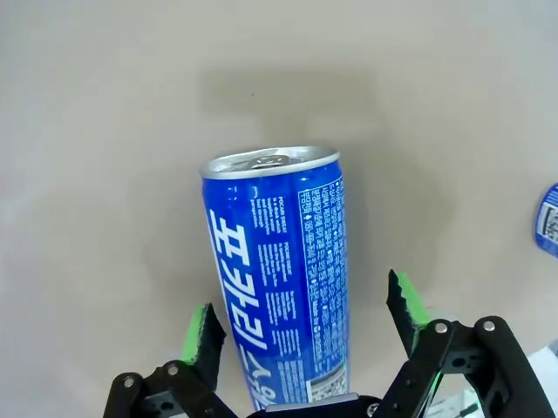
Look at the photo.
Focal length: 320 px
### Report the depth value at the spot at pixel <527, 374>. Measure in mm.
68

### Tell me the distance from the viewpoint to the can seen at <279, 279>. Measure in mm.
100

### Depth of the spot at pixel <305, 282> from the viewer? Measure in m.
0.102

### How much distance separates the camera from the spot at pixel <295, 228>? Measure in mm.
96

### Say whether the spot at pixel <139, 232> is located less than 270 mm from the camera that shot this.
Yes

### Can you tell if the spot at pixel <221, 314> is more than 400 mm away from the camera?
No

